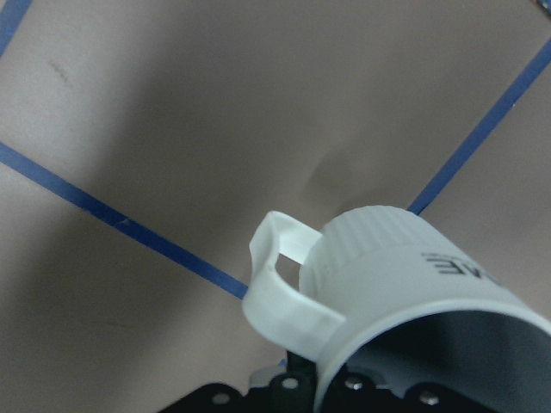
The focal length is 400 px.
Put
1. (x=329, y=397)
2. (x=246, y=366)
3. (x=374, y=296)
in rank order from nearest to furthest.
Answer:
(x=329, y=397)
(x=374, y=296)
(x=246, y=366)

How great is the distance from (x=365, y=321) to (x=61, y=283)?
0.182 meters

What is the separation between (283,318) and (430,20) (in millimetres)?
167

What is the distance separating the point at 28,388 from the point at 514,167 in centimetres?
32.3

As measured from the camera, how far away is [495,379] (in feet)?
0.532

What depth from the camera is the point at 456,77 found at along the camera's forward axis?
0.691 feet

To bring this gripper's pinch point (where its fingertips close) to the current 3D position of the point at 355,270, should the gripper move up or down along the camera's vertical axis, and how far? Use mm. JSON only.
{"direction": "up", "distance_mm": 34}

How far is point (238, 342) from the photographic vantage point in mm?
250

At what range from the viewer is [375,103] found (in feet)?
0.693

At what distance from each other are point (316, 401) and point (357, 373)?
0.051ft

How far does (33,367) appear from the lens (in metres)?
0.243

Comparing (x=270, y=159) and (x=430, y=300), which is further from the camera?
(x=270, y=159)

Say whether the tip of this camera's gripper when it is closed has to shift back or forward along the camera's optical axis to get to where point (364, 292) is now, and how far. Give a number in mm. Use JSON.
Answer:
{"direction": "back", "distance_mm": 23}

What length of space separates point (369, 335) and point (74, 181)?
17.1cm

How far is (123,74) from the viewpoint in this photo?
196 millimetres

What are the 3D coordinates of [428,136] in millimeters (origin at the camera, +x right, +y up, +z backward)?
(83, 39, -219)

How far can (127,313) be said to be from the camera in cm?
23.7

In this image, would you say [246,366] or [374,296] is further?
[246,366]

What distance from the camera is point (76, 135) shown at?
20.3 cm

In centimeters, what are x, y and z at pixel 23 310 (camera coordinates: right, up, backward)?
(-14.7, -5.9, -23.1)

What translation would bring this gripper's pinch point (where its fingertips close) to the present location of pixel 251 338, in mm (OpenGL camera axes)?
(-29, -24, -90)

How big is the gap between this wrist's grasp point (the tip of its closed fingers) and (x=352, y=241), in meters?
0.049

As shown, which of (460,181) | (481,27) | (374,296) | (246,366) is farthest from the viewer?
(246,366)

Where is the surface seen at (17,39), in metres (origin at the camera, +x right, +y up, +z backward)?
(-0.123, 0.080, -0.187)

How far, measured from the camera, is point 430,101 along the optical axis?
0.214 metres

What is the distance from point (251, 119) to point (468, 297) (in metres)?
0.133

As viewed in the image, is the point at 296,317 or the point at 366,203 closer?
the point at 296,317
